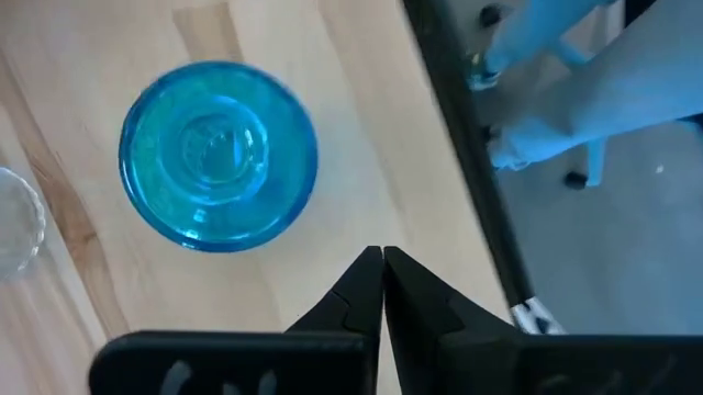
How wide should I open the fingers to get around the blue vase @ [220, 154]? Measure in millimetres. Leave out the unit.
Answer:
70
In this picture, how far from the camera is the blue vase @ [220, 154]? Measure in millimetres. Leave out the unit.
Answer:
127
